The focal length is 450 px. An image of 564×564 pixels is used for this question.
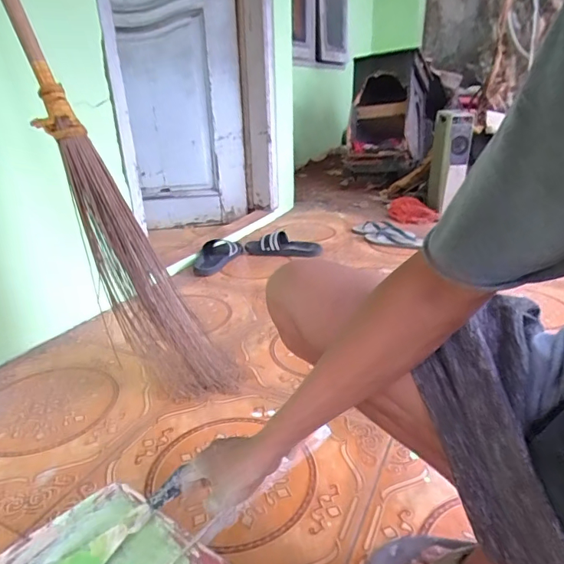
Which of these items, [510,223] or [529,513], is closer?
[510,223]

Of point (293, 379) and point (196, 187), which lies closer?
point (293, 379)

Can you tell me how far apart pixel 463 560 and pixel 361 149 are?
2403 mm

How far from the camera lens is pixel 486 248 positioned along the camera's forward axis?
0.295 meters

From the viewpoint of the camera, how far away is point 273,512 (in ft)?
1.999

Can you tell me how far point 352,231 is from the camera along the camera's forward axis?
185.0 cm

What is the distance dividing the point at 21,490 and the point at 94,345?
1.368 ft

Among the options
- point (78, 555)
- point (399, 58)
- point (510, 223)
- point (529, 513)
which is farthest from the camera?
point (399, 58)

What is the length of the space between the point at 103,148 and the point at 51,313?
1.462 feet

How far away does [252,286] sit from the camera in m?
1.353

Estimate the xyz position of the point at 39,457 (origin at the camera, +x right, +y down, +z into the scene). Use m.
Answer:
(-0.389, 0.283, 0.718)

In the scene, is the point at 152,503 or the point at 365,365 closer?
the point at 365,365

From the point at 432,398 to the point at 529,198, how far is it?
231mm

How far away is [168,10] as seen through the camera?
180.8cm

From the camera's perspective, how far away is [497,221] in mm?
284

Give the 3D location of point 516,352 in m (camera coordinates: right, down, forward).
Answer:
(0.218, 0.065, 0.406)

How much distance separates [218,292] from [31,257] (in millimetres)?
475

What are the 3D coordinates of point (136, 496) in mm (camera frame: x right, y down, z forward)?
(-189, 279, 576)

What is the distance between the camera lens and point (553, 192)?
24.5cm

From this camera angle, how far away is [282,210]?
2.085 meters

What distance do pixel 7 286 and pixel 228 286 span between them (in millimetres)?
561

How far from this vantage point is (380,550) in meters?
0.525

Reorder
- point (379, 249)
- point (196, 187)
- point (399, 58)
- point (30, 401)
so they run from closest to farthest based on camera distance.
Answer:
point (30, 401)
point (379, 249)
point (196, 187)
point (399, 58)
